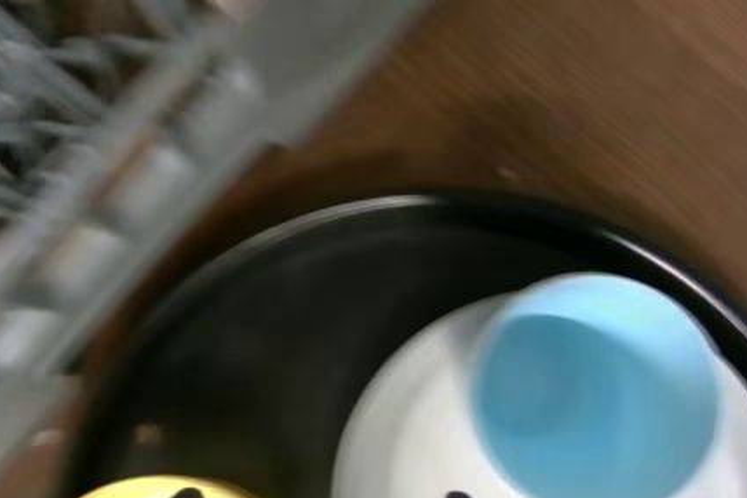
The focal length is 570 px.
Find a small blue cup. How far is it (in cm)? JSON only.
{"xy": [592, 375], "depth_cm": 22.5}
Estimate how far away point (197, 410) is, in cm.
27.6
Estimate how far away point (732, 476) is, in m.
0.244
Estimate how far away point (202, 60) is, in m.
0.181
